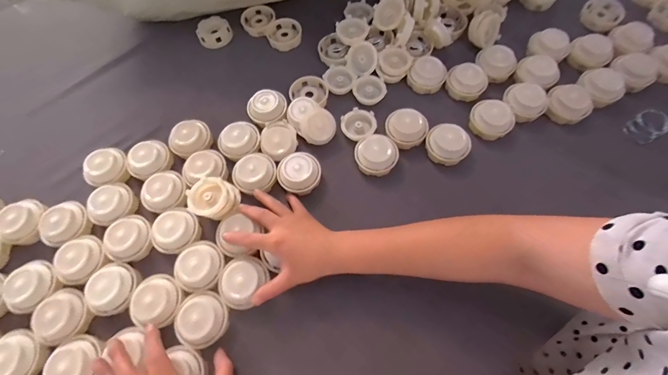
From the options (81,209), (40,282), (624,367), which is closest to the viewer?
(624,367)

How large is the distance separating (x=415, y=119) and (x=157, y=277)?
0.412 m

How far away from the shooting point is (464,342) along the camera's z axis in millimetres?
446

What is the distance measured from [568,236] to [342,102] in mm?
366

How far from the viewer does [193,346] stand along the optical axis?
1.203 feet

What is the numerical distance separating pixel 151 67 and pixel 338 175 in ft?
1.400

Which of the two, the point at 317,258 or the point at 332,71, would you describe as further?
the point at 332,71

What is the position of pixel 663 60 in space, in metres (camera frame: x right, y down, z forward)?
(0.542, -0.210, 0.506)

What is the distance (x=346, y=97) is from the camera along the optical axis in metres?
0.518

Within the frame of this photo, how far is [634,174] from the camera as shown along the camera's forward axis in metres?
0.443

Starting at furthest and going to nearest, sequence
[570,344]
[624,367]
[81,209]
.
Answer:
[570,344] → [81,209] → [624,367]

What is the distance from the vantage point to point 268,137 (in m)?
0.466

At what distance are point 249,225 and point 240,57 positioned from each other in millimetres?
361

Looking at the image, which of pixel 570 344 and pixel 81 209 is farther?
pixel 570 344

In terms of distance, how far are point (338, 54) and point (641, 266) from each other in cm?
48.5

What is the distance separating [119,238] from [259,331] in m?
0.222

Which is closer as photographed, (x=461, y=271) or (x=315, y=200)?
(x=461, y=271)

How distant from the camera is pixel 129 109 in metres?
0.570

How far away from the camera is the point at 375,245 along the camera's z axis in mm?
359

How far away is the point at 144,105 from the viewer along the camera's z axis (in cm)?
57.8

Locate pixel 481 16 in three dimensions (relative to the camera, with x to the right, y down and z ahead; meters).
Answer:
(0.246, -0.286, 0.513)

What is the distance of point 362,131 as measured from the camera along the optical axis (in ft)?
1.600

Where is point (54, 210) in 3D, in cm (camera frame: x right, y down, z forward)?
(-38.9, 3.3, 42.7)
